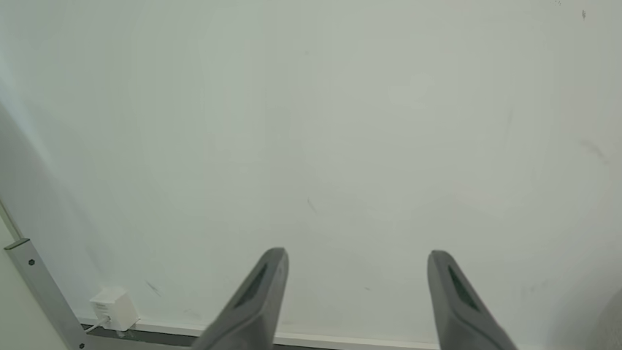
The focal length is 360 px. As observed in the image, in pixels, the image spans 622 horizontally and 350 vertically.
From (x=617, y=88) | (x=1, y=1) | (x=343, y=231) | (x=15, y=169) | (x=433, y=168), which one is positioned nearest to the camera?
(x=617, y=88)

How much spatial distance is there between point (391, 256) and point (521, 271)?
0.212 m

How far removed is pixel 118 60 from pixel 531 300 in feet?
2.631

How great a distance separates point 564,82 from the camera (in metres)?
0.423

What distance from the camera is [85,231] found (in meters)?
0.900

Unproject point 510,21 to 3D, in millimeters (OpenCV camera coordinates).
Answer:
(237, -184, 431)

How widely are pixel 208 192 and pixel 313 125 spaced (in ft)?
0.854

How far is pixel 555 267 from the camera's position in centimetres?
49.0

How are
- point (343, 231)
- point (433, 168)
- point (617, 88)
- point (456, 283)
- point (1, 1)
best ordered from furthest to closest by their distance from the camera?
point (1, 1)
point (343, 231)
point (433, 168)
point (617, 88)
point (456, 283)

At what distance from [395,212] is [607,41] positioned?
1.142ft

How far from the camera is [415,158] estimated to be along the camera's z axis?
1.737 feet

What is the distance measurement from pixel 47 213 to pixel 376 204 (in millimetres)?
818

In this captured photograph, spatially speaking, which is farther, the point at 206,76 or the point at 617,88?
the point at 206,76

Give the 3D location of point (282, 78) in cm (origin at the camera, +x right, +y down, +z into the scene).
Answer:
(-4.0, -14.1, 57.7)

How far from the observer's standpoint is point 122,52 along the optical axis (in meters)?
0.680

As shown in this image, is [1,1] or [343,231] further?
[1,1]

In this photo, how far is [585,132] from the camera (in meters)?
0.427

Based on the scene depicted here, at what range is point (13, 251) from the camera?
754 mm

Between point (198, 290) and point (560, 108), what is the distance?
2.545 ft

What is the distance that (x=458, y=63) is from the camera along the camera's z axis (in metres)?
0.470

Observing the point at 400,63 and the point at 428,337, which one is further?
the point at 428,337

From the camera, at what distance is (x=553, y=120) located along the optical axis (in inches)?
17.31

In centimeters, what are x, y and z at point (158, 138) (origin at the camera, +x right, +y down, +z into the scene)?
(-27.5, -6.2, 71.3)
